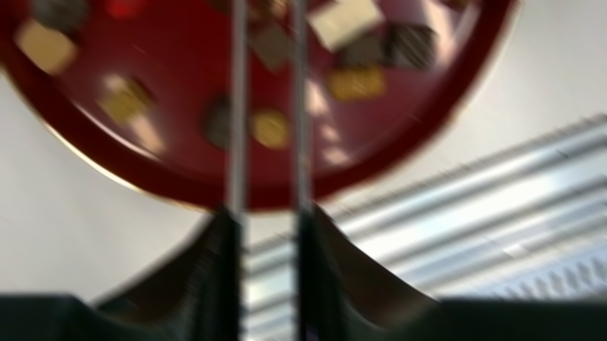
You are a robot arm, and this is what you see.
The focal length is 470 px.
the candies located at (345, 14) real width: 2.2 cm
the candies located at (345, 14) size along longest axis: 3.6 cm
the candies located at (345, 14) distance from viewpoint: 26.2 cm
